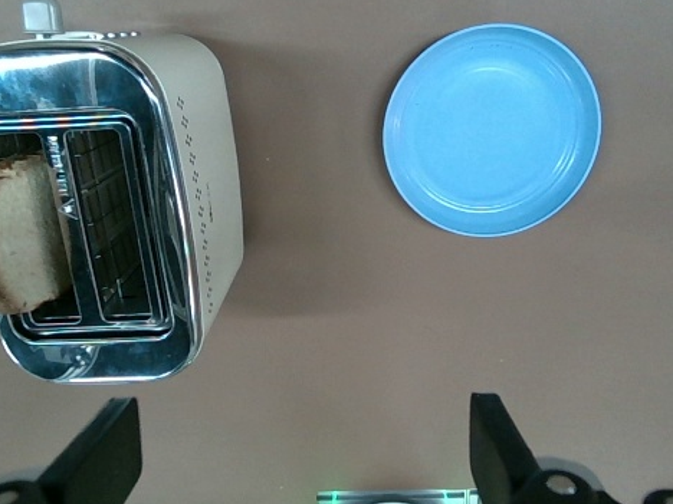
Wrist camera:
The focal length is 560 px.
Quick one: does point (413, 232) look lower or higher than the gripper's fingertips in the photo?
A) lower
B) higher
B)
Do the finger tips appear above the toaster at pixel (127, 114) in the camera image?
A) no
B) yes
A)
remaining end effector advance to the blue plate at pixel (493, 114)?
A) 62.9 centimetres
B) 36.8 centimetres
B)
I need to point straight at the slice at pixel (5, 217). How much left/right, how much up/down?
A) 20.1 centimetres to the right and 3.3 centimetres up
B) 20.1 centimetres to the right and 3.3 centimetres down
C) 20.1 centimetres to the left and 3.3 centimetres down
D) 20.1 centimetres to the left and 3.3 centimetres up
D)
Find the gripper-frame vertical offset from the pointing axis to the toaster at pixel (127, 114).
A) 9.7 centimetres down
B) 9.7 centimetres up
B)
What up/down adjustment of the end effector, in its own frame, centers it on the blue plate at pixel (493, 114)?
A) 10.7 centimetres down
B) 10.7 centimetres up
B)
